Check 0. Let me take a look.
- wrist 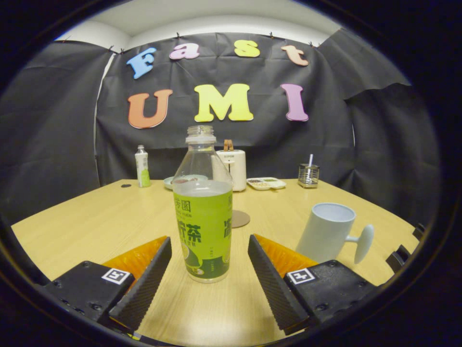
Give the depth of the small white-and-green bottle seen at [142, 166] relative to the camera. 59.2 cm.
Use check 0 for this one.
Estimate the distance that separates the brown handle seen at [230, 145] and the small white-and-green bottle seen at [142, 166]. 39.5 cm.
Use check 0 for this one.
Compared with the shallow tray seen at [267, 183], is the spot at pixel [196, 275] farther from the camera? No.
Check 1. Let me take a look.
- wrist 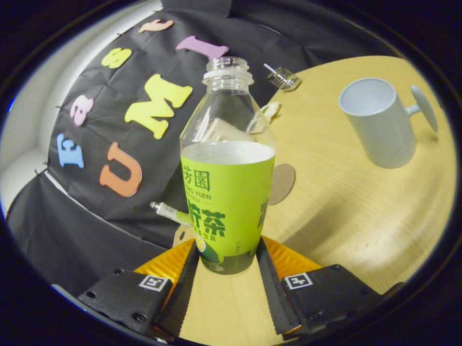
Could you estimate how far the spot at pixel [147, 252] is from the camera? 69.5 cm.
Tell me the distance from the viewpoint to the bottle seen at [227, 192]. 8.3 cm.
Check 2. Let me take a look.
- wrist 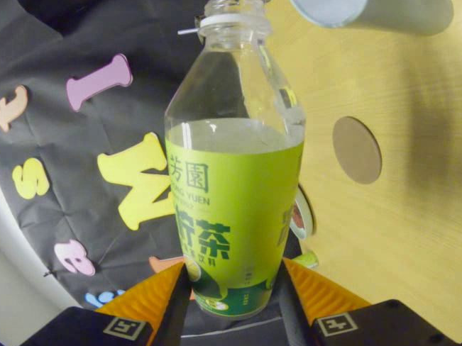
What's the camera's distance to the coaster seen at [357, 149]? 30.5 cm.
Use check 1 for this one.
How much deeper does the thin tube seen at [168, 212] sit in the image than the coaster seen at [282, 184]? 27.4 cm.
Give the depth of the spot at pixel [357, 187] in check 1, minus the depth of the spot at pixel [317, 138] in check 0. -71.1 cm.
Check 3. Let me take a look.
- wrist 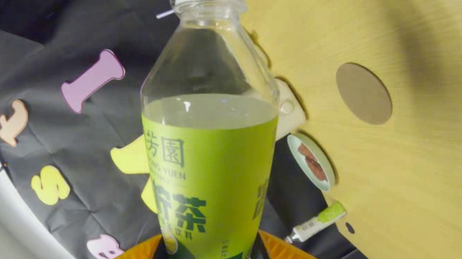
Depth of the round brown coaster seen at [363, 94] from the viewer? 29.3 cm.
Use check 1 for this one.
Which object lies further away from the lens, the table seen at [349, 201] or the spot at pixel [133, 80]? The spot at pixel [133, 80].
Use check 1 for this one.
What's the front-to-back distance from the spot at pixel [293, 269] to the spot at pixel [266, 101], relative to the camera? 63.1 cm.
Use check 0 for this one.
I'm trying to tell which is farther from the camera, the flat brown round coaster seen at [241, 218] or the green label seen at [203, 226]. The flat brown round coaster.
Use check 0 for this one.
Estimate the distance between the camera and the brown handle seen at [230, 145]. 62.6 cm.
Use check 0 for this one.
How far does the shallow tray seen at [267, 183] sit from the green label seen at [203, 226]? 54.0 cm.
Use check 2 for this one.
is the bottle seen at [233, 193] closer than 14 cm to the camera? Yes.
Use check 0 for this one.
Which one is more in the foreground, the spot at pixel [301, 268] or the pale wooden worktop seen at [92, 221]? The spot at pixel [301, 268].
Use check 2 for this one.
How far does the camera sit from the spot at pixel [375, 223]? 31.1 cm.
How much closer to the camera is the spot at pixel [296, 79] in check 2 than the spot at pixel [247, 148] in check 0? 44.1 cm.
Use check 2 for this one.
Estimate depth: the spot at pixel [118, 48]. 66.3 cm.
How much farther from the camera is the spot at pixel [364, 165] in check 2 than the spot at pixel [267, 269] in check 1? 21.3 cm.
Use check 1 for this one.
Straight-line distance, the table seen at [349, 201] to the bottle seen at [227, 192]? 17.5 cm.
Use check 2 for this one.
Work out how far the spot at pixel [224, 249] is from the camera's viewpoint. 9.5 cm.
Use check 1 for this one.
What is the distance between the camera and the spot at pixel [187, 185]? 9.3 cm.
